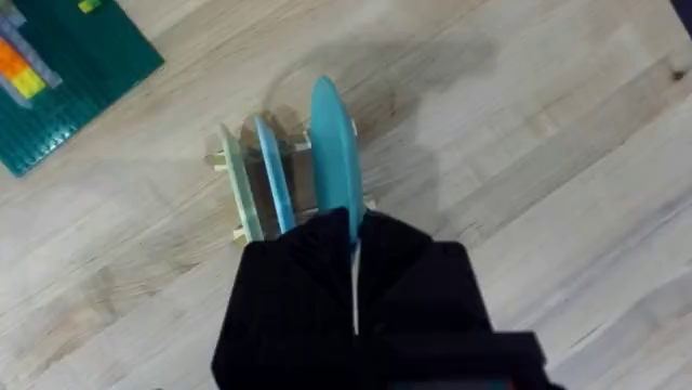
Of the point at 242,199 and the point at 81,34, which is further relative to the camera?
the point at 81,34

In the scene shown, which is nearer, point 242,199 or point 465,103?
point 242,199

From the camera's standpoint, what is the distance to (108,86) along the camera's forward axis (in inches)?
13.37

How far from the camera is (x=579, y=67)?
1.217ft

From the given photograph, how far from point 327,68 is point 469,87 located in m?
0.132

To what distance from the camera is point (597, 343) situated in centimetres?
38.9

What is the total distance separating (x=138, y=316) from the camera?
35.6 cm

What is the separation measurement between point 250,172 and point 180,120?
7.9 centimetres

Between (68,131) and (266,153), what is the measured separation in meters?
0.211

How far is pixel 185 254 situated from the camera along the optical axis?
355mm

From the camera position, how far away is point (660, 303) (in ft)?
1.281

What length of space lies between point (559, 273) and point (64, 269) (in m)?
0.456

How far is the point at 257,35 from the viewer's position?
0.349 meters

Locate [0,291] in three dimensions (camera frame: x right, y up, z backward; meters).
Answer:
(-0.307, -0.090, -0.346)

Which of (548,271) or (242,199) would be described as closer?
(242,199)

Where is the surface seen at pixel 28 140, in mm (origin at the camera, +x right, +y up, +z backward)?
(-275, 42, -338)

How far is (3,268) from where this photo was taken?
1.133 ft
